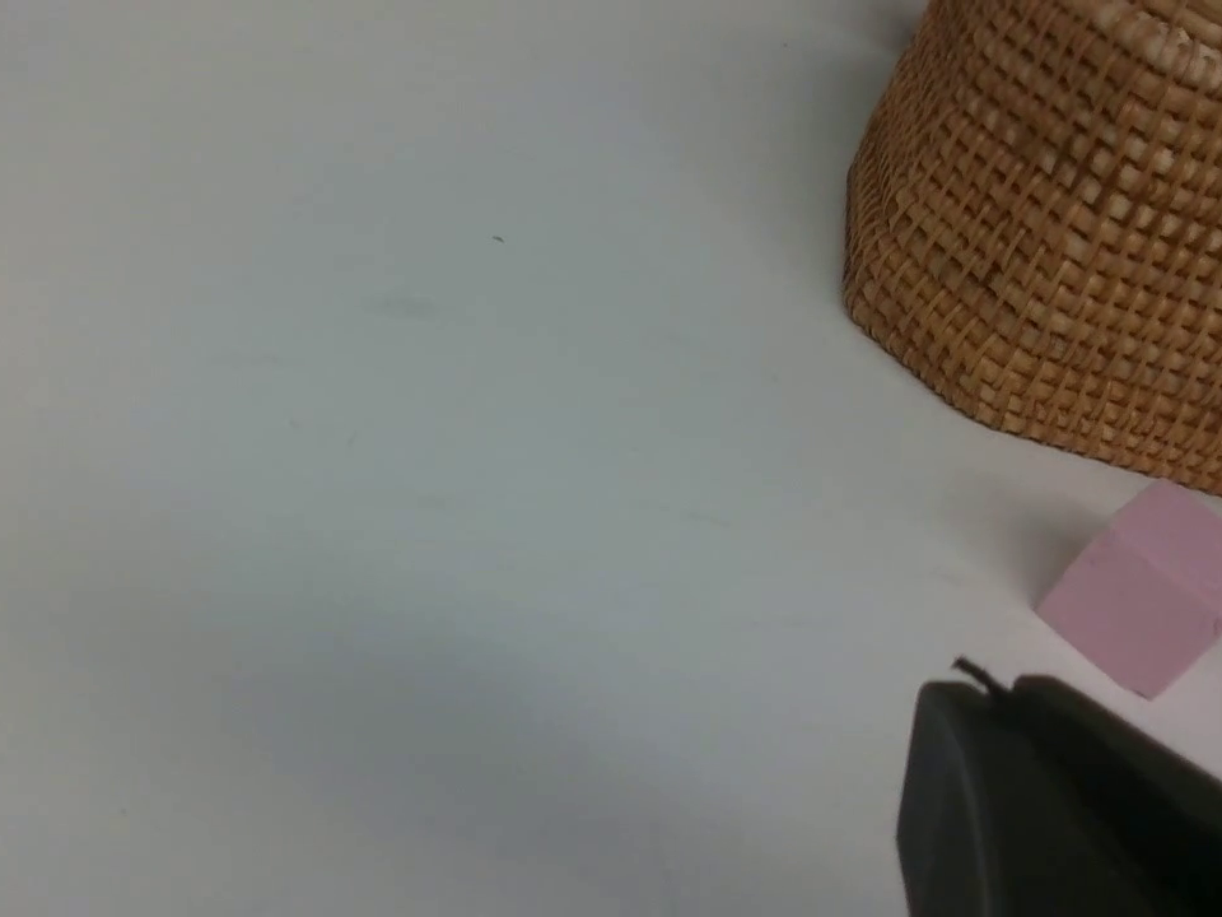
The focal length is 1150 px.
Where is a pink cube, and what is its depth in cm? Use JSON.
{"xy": [1167, 575], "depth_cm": 27.8}
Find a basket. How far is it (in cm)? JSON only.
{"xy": [1100, 265], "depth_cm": 31.6}
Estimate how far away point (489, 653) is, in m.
0.26
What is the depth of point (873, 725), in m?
0.27
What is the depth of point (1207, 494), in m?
0.36
